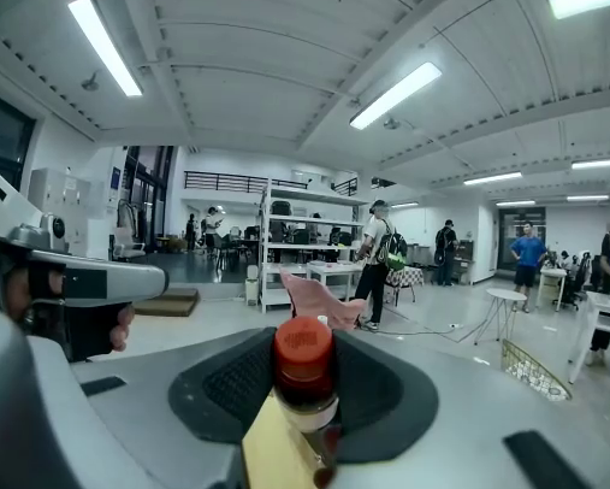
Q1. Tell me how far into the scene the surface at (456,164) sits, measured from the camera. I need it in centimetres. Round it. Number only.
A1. 293

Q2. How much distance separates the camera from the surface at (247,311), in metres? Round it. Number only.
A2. 2.64

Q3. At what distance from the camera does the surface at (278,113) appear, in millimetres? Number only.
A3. 2277

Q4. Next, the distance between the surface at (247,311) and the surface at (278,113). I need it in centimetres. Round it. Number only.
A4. 301

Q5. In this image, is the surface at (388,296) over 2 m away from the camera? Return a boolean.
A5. True

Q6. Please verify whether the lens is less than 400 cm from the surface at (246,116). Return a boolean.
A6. True

